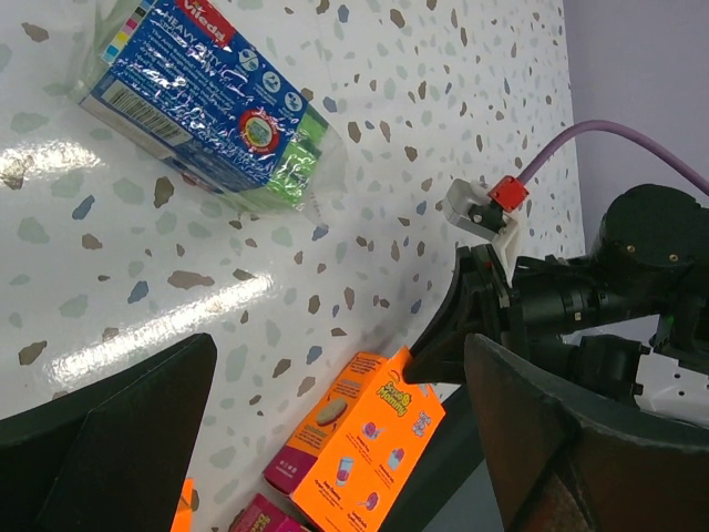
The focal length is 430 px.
Is the spot at pixel (242, 244) or the spot at pixel (619, 137) the nearer one?
the spot at pixel (242, 244)
Estimate depth: the spot at pixel (379, 109).
40.2 cm
Verify: the spot at pixel (285, 284) has smaller depth from the camera than the spot at pixel (33, 59). Write 1 for yes and 0 for no.
0
So how far away from us is the spot at pixel (18, 78) in this picture?
22.3 cm
Please report the distance between the lens and the spot at pixel (557, 323).
32.3 cm
